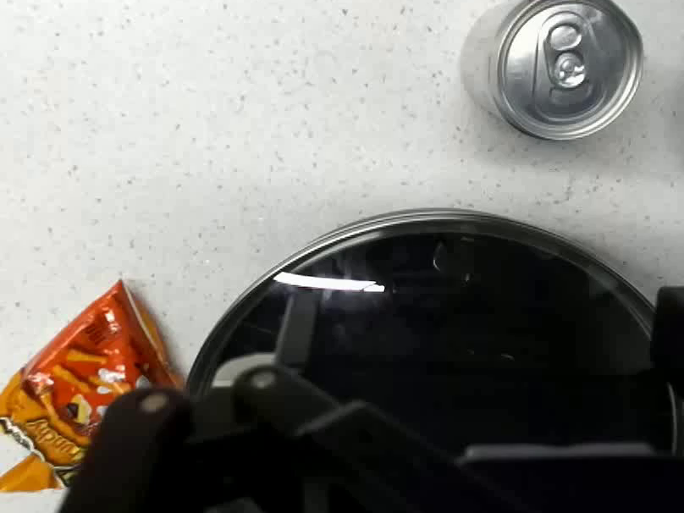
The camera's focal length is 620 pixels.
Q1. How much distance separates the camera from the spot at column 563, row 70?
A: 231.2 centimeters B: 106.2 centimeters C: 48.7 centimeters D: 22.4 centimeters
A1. D

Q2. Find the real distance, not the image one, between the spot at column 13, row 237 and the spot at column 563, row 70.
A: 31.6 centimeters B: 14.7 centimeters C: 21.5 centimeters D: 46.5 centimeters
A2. A

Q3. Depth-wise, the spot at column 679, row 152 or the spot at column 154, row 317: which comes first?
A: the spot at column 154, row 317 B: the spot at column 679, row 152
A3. B

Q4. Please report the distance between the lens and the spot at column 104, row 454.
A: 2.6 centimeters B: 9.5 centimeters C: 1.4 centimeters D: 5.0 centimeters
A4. B

